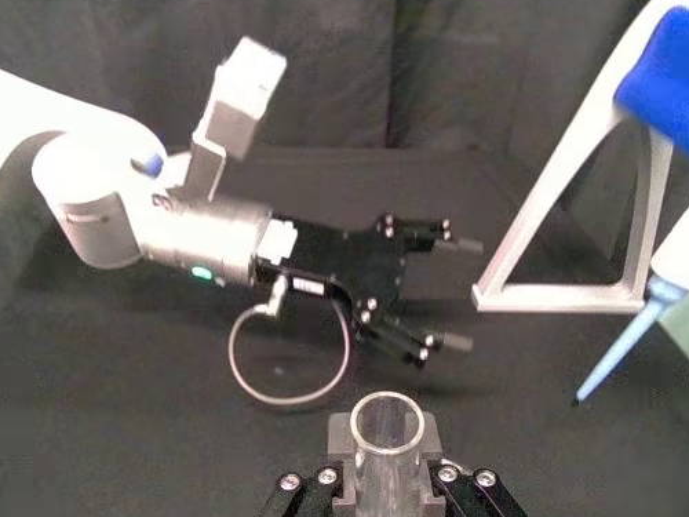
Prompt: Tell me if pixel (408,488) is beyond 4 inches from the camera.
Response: Yes.

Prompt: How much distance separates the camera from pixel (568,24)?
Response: 27.6 inches.

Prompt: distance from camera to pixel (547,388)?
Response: 17.4 inches.

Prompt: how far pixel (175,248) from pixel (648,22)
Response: 14.0 inches.

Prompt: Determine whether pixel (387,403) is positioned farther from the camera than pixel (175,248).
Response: No.

